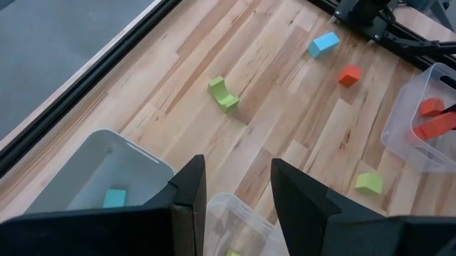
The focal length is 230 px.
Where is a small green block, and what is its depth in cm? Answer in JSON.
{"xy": [369, 180], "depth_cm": 41.8}
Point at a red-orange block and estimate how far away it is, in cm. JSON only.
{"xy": [350, 74], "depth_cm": 48.6}
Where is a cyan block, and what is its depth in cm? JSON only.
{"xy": [325, 43], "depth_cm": 50.3}
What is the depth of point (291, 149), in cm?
44.5
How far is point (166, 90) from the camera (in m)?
0.44
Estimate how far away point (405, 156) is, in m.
0.46
